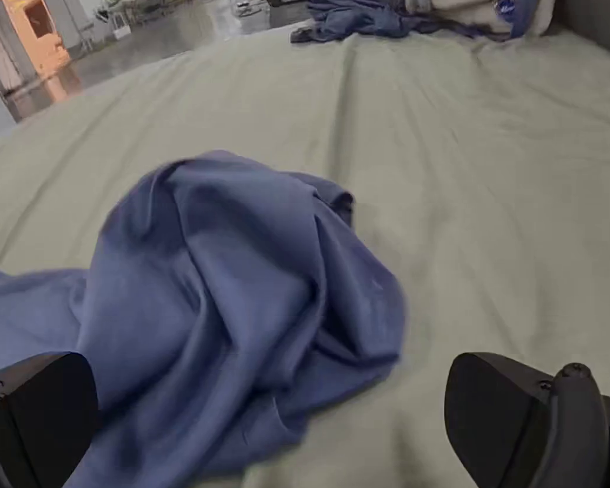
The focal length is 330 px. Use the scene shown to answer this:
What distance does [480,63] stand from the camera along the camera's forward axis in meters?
0.342

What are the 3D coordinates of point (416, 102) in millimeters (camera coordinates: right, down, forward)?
(115, -138, 306)

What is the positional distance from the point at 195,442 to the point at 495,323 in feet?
0.515

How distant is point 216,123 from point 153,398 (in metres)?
0.309

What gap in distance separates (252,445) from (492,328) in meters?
0.131

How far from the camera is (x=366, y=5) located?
48.2cm

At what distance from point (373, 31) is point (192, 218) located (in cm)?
47.4

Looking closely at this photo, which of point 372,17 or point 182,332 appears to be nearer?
point 182,332

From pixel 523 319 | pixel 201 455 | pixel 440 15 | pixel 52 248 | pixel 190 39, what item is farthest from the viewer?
pixel 190 39

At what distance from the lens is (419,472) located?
123 mm

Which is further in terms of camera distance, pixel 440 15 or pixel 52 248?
pixel 440 15

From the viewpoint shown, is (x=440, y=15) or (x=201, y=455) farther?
(x=440, y=15)

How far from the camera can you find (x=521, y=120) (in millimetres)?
258

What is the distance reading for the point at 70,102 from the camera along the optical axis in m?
0.630

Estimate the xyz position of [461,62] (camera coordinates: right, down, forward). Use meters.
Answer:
(0.204, -0.220, 0.352)

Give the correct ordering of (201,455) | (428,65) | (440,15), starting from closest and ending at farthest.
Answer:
(201,455), (428,65), (440,15)

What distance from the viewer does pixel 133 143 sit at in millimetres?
379

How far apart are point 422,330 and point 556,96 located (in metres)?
0.305

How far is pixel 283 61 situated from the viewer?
0.456 meters

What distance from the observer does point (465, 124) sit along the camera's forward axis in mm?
269

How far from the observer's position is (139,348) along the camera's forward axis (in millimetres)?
140

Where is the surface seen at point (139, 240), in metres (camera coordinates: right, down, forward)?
(-0.086, 0.000, 0.160)

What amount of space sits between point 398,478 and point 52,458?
132 millimetres
